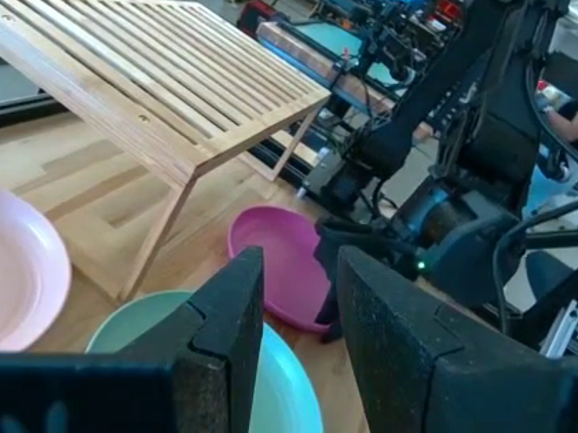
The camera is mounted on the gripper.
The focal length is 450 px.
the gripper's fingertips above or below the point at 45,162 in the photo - below
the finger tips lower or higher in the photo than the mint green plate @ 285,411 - higher
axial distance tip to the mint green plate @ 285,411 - 19.9 centimeters
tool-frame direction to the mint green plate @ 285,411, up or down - down
